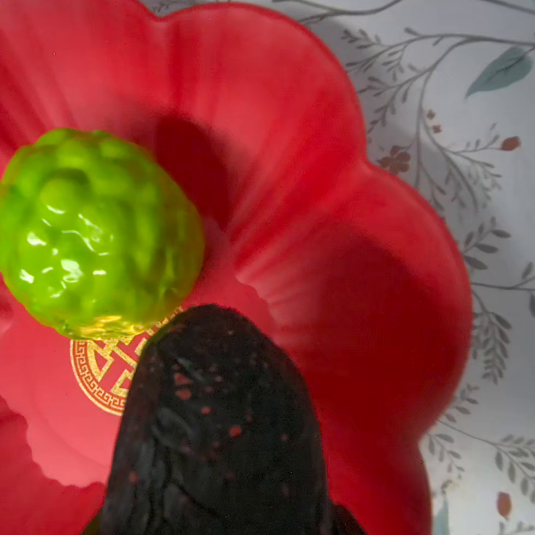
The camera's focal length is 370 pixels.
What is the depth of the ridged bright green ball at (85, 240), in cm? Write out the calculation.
Real span ≈ 6.3 cm
Edge pixels: (18, 301), (164, 170)
Span in the image = √((164 − 18)² + (301 − 170)²) = 196 px
Distance = focal length × real span / span in the image = 370 × 6.3 / 196 = 11.9 cm
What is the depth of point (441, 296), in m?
0.12
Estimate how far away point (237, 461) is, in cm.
6.8
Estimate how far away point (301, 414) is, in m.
0.07
